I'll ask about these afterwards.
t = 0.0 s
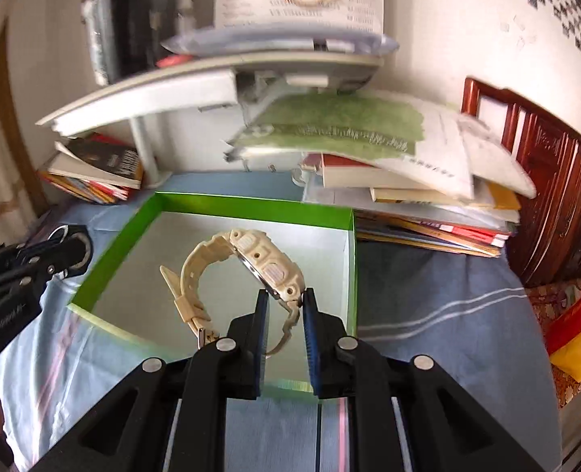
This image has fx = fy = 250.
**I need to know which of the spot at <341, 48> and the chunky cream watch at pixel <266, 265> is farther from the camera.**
The spot at <341, 48> is the more distant one.

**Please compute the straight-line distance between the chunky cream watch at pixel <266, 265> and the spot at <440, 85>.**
approx 50.7 cm

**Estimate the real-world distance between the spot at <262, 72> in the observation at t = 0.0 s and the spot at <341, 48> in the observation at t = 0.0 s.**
That's roughly 7.2 cm.

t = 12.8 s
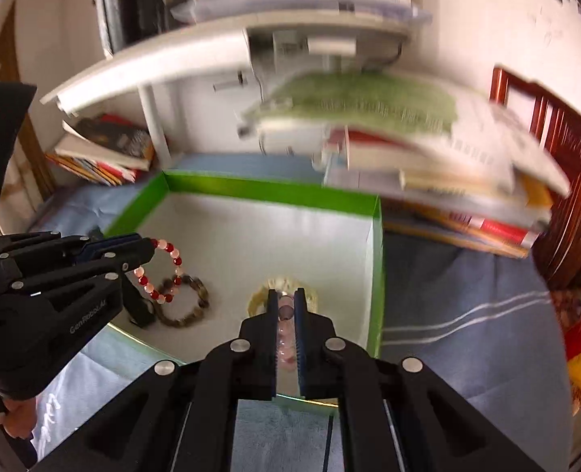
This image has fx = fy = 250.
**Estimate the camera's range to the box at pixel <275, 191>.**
Somewhere near 27.3 cm.

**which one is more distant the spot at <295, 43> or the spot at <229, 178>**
The spot at <229, 178> sits farther back.

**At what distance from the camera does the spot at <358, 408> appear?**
About 5.1 cm from the camera.

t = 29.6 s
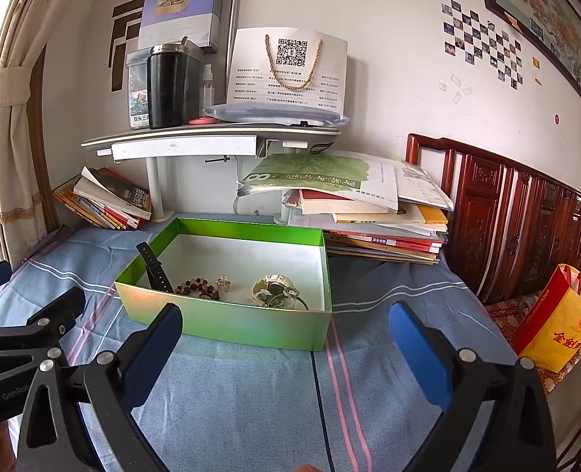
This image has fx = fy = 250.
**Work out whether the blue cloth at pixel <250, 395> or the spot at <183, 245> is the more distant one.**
The farther one is the spot at <183, 245>.

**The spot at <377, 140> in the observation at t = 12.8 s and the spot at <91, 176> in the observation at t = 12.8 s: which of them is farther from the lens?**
The spot at <91, 176> in the observation at t = 12.8 s lies farther out.

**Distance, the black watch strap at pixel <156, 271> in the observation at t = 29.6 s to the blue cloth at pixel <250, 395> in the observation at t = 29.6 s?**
Estimated: 19.9 cm.

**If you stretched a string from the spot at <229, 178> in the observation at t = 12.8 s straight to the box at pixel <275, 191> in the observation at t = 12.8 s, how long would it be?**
Roughly 5.5 cm in a straight line.

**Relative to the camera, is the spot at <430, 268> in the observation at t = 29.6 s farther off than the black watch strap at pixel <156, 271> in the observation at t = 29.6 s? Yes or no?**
Yes.

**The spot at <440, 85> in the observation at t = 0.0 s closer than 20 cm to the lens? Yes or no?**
No.

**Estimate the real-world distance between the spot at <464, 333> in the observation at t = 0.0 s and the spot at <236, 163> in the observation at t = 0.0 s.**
It's about 52.4 cm.

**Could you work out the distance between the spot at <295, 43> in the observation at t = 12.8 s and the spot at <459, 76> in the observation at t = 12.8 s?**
My estimate is 38.2 cm.

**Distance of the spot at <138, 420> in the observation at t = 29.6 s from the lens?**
The camera is 17.0 cm from the spot at <138, 420> in the observation at t = 29.6 s.

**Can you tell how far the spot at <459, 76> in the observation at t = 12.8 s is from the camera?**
31.1 cm or so.

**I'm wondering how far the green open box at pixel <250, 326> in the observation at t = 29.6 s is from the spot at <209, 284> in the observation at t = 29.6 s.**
roughly 14.6 cm

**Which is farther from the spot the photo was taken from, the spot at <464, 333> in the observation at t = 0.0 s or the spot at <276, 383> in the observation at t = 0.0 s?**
the spot at <464, 333> in the observation at t = 0.0 s

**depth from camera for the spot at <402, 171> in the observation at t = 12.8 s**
21.5 cm from the camera.

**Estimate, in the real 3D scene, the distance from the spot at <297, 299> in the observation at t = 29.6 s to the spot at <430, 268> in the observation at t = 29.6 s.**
Somewhere around 29.8 cm.

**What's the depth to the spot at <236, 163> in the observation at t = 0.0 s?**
52.9 cm, roughly.

